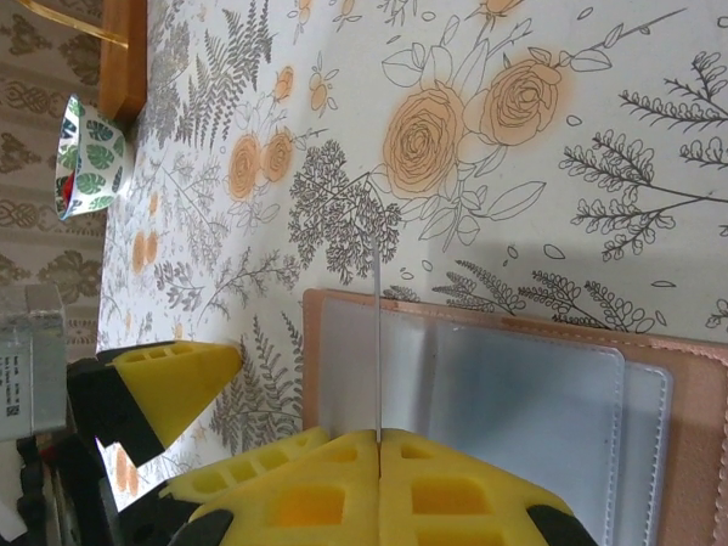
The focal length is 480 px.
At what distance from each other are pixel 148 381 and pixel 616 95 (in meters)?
0.24

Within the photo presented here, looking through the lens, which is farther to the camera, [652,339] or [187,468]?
[187,468]

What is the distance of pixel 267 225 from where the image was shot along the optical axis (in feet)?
0.85

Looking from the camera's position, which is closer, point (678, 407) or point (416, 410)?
point (678, 407)

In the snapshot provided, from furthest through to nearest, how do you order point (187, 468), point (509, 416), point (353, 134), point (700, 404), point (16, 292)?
1. point (187, 468)
2. point (353, 134)
3. point (16, 292)
4. point (509, 416)
5. point (700, 404)

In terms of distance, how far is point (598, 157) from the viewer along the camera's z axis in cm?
12.4

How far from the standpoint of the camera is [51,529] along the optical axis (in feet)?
0.50

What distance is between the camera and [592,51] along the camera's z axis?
0.13 m

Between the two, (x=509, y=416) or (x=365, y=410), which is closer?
(x=509, y=416)

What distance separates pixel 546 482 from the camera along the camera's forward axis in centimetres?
12.9

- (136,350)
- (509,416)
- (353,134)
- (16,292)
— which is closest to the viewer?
(509,416)

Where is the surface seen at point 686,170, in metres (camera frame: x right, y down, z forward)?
(0.075, -0.024, 0.108)

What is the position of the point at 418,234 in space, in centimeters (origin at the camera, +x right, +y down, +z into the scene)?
(2.0, -1.4, 17.3)

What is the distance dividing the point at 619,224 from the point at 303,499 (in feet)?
0.33

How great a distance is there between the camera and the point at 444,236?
0.16 m

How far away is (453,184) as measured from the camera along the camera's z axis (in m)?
0.16

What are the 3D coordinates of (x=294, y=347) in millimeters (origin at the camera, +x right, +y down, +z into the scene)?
(-34, 36, 231)

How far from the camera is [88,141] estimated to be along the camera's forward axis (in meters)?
0.43

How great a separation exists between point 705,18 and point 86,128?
1.531 ft

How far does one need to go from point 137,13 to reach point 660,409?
0.56m

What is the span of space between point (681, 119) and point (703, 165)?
13mm

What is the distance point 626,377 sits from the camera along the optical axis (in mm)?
115

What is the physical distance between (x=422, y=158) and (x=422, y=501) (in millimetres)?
129
